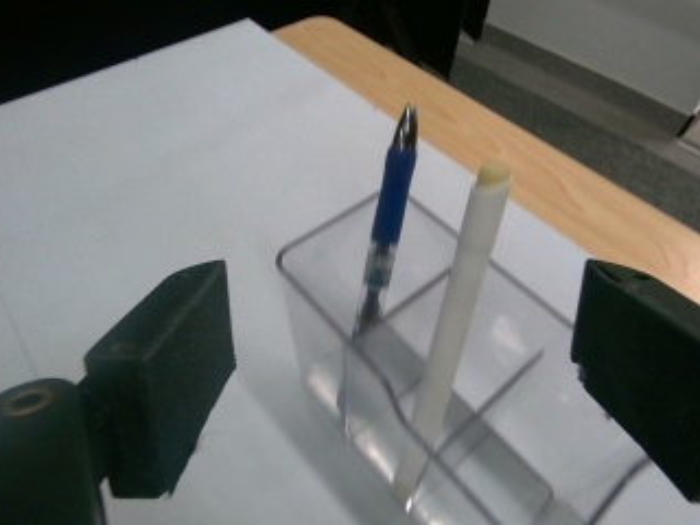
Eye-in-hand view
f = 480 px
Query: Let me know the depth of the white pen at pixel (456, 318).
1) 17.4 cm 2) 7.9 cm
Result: 1
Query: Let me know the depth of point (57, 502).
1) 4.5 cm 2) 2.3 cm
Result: 1
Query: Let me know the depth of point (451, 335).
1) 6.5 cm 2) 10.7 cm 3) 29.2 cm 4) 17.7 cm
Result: 4
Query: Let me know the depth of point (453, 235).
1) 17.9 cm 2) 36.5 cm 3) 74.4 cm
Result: 1
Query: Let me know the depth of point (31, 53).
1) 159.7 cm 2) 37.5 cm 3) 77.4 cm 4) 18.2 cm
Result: 3
